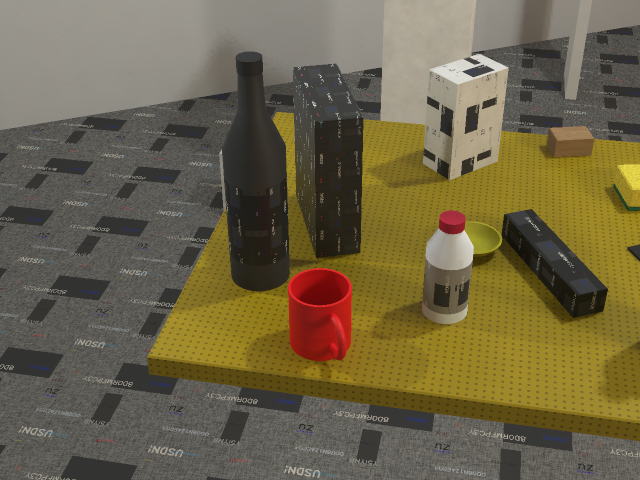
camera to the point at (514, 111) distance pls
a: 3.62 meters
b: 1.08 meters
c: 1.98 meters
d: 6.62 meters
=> a: 3.62 meters
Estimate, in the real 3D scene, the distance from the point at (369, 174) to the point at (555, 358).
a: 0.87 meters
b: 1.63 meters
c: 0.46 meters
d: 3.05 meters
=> c: 0.46 meters
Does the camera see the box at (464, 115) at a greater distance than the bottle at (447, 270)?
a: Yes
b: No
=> a: Yes
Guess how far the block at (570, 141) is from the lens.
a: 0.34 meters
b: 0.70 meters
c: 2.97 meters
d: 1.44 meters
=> d: 1.44 meters
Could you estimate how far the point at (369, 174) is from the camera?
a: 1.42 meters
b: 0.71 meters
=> a: 1.42 meters
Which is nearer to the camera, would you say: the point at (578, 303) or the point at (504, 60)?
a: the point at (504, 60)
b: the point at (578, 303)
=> b: the point at (578, 303)
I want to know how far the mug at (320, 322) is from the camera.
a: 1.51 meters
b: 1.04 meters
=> b: 1.04 meters
